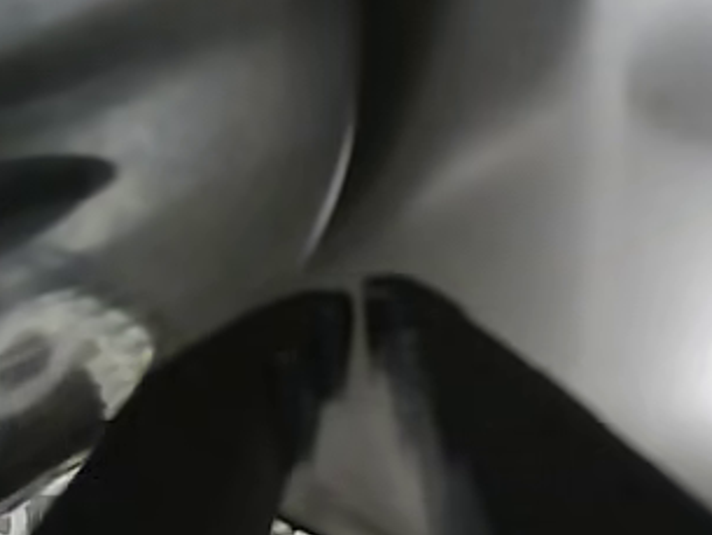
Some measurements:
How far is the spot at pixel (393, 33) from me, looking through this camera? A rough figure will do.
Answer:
0.17 m
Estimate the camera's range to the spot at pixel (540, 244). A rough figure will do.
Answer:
0.17 m
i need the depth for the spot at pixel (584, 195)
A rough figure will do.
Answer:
0.16 m
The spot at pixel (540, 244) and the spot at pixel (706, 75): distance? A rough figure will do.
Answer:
0.05 m
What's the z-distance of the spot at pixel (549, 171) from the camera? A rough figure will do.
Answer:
0.16 m
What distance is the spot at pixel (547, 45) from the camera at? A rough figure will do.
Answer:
0.15 m
